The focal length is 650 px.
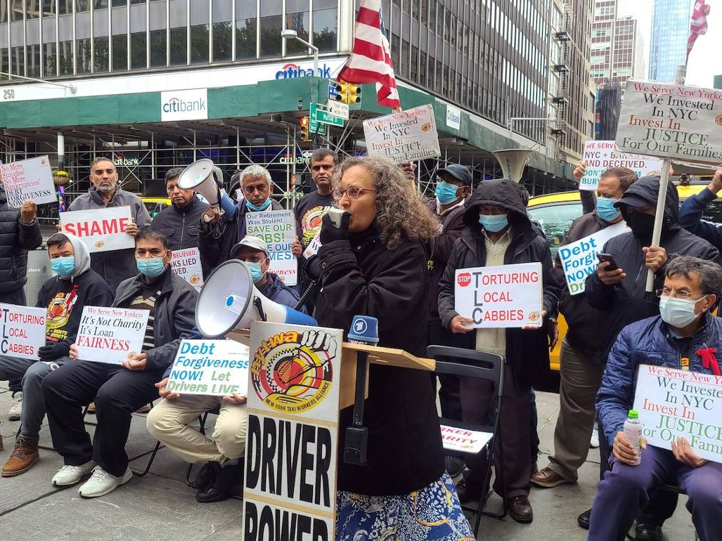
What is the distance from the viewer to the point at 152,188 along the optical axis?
2710 cm

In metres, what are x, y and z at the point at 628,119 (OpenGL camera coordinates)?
(1.62, 0.91, -3.90)

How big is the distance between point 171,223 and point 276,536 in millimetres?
4168

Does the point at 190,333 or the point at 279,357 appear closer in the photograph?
the point at 279,357

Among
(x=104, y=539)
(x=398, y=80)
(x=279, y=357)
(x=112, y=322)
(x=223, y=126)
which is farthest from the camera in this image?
(x=398, y=80)

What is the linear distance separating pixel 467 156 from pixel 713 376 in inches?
1234

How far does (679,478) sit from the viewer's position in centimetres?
297

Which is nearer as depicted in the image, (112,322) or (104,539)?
(104,539)

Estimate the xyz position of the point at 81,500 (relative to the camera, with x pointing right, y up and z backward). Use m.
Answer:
(-1.76, -1.45, -4.09)

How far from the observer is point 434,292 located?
472 cm

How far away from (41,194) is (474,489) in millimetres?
4301

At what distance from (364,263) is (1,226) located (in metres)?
4.43

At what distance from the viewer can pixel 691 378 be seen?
296cm

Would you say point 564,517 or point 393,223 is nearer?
point 393,223

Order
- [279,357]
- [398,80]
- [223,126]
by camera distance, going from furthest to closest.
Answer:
[398,80], [223,126], [279,357]

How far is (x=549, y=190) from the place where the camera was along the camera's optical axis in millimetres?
57759

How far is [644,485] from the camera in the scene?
2.91 meters

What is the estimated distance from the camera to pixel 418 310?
255 centimetres

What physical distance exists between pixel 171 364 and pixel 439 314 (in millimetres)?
1822

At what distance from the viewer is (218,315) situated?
2429mm

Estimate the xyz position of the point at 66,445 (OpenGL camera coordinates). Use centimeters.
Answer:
(-196, -116, -434)

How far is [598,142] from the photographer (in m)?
5.88

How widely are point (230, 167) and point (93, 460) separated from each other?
2384 cm
